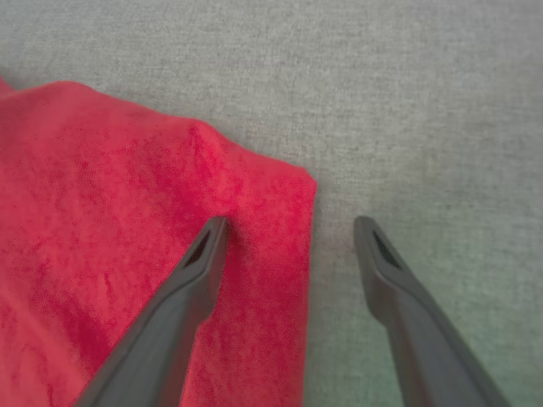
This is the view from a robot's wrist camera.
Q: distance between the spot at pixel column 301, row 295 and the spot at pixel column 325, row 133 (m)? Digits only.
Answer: 0.067
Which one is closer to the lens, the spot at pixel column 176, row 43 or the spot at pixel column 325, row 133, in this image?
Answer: spot at pixel column 325, row 133
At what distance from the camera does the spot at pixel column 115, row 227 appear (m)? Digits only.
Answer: 0.125
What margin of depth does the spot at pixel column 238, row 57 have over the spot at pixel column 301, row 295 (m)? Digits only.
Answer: 0.041
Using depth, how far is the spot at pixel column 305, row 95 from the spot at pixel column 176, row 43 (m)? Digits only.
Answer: 0.074
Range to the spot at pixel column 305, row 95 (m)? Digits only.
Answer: 0.140
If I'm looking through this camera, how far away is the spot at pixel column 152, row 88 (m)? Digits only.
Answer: 0.154
